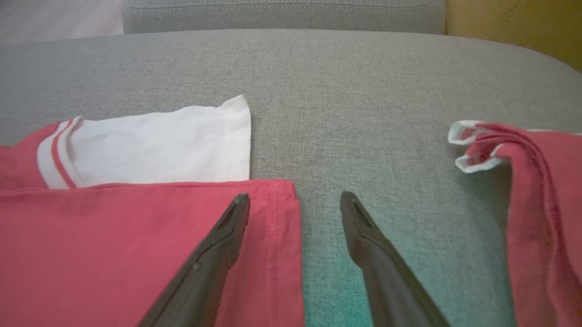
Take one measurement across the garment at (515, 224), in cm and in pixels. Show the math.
True span ~ 8.4 cm
Endpoints: (515, 127), (515, 311)
Apparent span = 311 - 127 = 184 px
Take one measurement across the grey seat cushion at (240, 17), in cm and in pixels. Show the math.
True span ~ 51.2 cm
Endpoints: (122, 17), (444, 17)
Apparent span = 444 - 122 = 322 px
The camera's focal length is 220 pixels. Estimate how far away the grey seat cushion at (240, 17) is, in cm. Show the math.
Distance from the camera = focal length * true span / apparent span = 220 * 51.2 / 322 = 35.0 cm
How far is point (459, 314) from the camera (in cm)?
10.4
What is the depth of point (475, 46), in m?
0.219
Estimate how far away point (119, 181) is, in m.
0.134
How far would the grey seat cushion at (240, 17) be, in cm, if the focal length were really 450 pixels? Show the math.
Distance from the camera = focal length * true span / apparent span = 450 * 51.2 / 322 = 71.6 cm
